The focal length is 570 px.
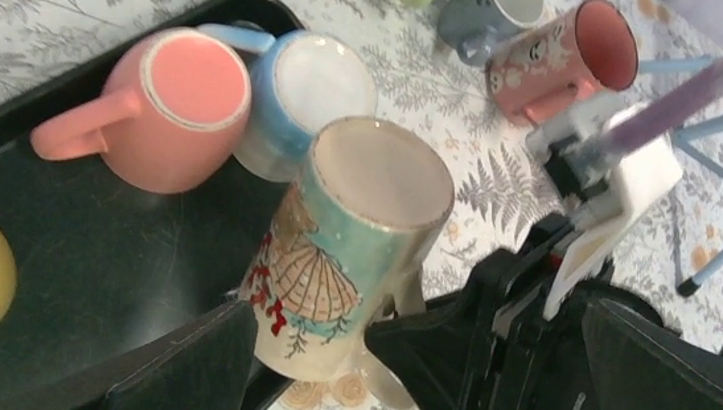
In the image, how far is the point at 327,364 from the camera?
12.81 inches

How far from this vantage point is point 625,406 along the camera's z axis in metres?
0.11

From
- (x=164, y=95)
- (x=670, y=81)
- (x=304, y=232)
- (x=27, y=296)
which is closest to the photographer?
(x=304, y=232)

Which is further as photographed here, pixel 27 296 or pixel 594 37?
pixel 594 37

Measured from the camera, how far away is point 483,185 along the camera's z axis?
1.783 feet

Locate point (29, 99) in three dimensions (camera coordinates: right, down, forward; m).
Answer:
(-0.191, -0.060, 0.356)

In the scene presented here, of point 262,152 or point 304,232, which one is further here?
point 262,152

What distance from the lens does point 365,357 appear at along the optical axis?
34.3cm

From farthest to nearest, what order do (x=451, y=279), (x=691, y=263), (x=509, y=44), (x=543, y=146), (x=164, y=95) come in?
(x=691, y=263) → (x=509, y=44) → (x=451, y=279) → (x=164, y=95) → (x=543, y=146)

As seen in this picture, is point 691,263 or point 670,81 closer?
point 691,263

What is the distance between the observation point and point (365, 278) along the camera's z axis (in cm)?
27.2

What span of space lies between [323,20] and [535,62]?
0.19 m

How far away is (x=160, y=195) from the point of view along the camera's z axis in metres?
0.40

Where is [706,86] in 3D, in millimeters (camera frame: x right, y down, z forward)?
(91, -32, 141)

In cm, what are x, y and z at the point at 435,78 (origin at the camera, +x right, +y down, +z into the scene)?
(7.1, -11.9, 54.0)

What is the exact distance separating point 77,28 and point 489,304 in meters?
0.34

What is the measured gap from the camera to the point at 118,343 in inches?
14.64

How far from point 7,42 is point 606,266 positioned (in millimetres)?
372

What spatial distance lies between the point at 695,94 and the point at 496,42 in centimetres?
38.9

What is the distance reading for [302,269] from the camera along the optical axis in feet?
0.92

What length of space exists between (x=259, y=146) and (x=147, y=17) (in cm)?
12.5

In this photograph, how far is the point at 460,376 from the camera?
0.816 feet

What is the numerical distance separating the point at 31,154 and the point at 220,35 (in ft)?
0.44
